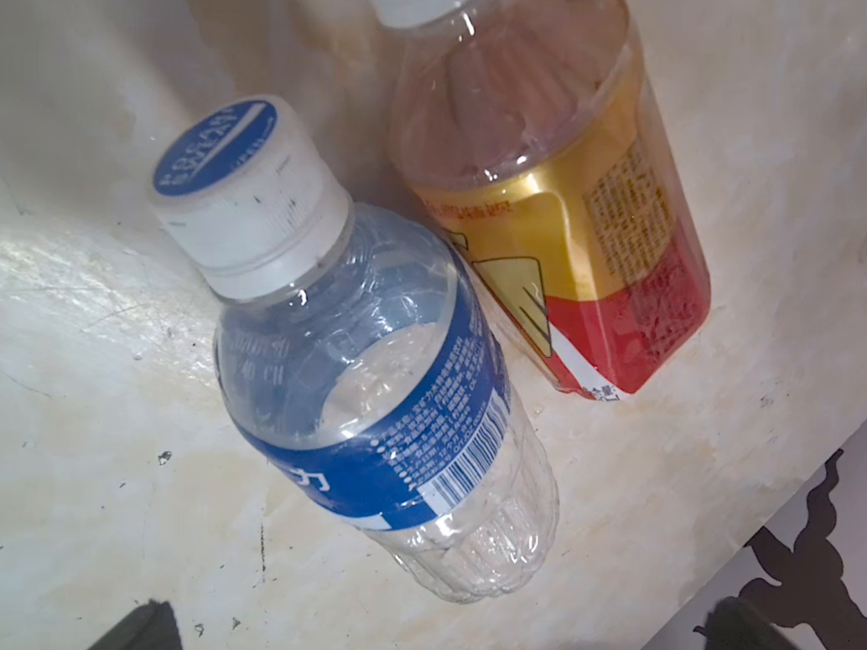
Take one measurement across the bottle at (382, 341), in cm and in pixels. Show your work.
Real span ≈ 5.7 cm
Opposite edges: (227, 410), (476, 300)
Apparent span = √((476 - 227)² + (410 - 300)²) = 272 px
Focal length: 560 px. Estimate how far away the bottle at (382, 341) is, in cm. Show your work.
Depth = focal length · real span / apparent span = 560 · 5.7 / 272 = 11.7 cm
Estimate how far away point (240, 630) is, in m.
0.231
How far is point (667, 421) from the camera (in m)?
0.333
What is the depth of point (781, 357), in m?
0.370
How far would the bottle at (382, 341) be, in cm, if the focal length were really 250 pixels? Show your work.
Depth = focal length · real span / apparent span = 250 · 5.7 / 272 = 5.2 cm
